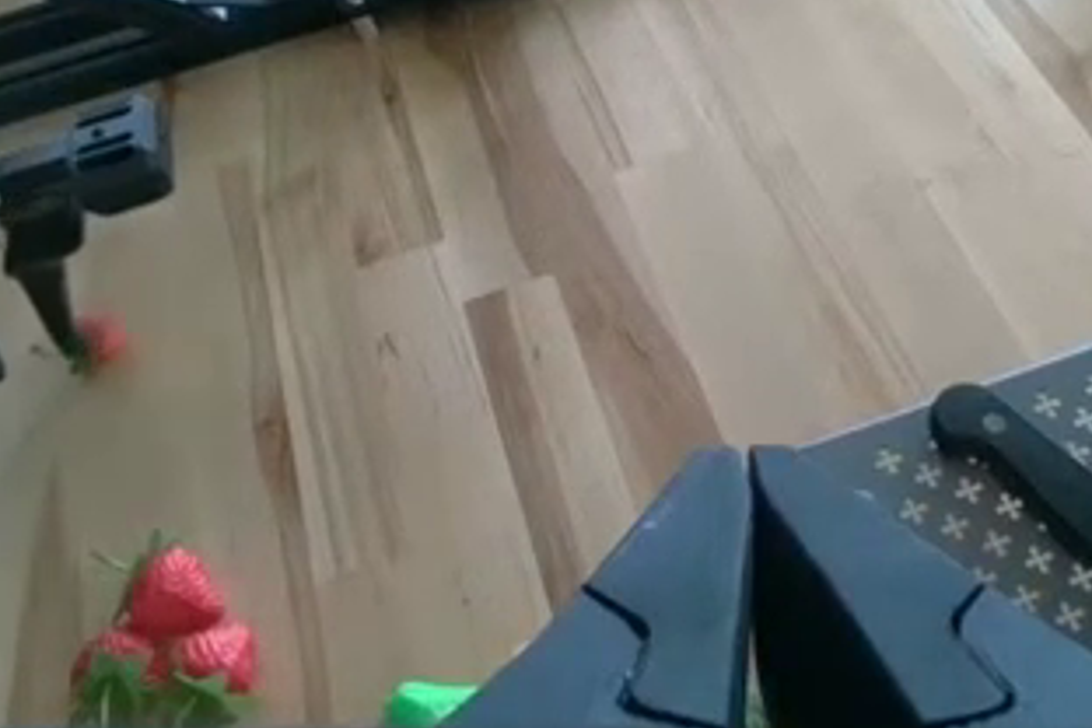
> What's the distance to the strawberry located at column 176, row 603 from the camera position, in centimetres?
42.6
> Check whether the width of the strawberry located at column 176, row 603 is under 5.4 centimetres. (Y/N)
Y
